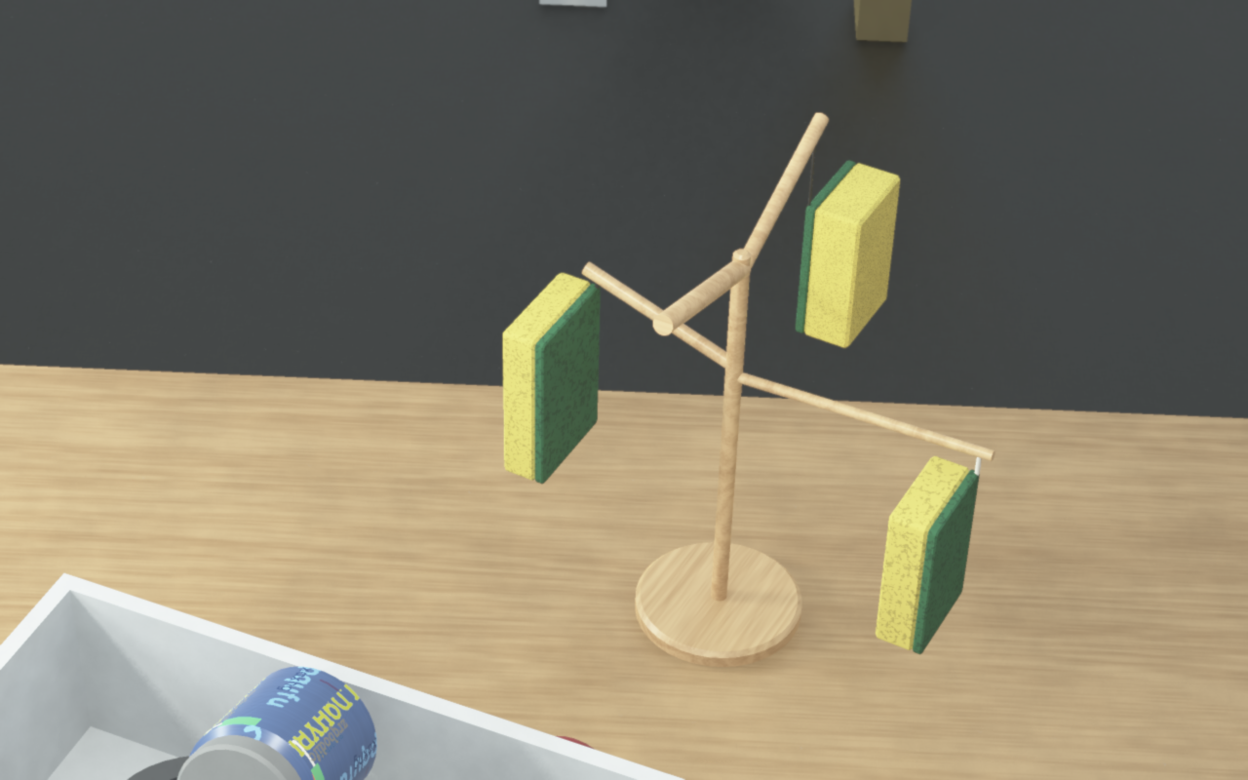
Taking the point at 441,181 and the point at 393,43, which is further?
the point at 393,43

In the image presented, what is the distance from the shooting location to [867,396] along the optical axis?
3319mm

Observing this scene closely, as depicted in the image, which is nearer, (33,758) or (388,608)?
(33,758)

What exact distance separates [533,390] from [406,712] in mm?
219

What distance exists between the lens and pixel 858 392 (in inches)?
130.88

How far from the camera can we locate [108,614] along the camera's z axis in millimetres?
1521

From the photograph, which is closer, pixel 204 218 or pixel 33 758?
pixel 33 758

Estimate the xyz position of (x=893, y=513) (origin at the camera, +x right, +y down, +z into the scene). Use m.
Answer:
(0.157, 0.072, 1.489)

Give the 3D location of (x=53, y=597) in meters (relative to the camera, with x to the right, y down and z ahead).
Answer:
(-0.337, 0.122, 1.517)

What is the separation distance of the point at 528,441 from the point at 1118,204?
88.23 inches

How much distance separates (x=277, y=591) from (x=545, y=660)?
0.189 meters

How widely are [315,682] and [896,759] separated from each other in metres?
0.388

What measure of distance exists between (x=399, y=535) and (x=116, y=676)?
0.256m

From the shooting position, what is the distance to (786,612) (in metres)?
1.675

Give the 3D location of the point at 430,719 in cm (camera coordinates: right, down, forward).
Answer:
(-11.0, 18.7, 145.8)

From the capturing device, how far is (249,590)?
169.8 centimetres

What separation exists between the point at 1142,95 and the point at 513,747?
268.0cm

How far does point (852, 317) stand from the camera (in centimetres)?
162.8

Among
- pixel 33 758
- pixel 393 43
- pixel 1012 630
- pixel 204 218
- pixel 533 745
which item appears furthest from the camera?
pixel 393 43

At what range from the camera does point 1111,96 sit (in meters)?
3.896

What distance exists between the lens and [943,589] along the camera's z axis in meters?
1.534

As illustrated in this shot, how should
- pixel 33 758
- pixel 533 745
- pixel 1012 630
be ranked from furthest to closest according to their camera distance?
pixel 1012 630 → pixel 33 758 → pixel 533 745

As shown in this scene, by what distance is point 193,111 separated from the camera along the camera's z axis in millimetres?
3797
